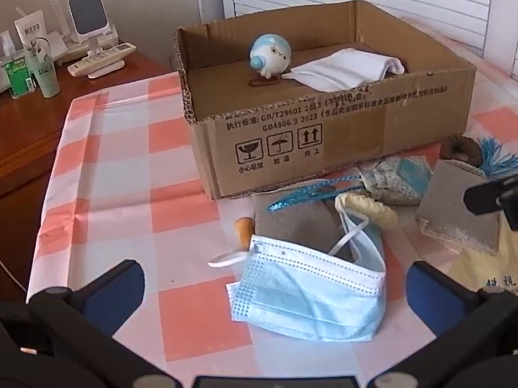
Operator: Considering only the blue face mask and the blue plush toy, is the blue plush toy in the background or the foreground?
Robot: The background
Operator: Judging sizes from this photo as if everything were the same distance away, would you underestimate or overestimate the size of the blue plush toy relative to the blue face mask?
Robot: Underestimate
